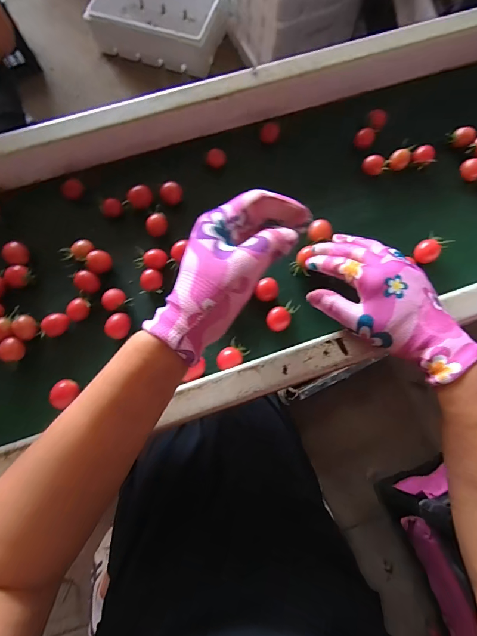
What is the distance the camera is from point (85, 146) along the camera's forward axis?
41.8cm

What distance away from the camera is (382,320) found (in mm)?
301

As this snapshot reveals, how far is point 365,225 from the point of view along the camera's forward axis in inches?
18.10

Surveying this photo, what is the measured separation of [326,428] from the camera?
35.58 inches

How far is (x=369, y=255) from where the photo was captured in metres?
0.327

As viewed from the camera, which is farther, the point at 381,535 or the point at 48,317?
the point at 381,535

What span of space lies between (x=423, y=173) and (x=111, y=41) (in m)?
1.215

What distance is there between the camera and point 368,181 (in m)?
0.447

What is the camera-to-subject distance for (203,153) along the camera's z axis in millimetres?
446

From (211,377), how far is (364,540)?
773mm

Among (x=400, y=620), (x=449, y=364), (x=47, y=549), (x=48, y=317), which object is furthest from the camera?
(x=400, y=620)

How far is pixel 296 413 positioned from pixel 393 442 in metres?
0.242

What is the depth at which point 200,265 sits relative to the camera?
0.235 meters

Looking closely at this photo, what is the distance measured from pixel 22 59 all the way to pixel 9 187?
1079 millimetres

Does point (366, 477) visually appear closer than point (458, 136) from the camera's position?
No

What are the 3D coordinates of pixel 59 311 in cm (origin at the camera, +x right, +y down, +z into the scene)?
(-20.2, -0.7, 38.9)

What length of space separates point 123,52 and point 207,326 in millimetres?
1350

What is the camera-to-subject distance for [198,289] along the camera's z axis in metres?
0.234

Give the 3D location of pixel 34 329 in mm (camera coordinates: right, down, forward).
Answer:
(-226, 12, 382)

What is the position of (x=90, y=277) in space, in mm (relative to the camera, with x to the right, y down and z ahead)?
(-168, -46, 391)

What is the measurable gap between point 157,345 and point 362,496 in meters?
0.809

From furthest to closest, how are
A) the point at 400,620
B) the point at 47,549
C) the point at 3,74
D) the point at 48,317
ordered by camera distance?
the point at 400,620
the point at 3,74
the point at 48,317
the point at 47,549
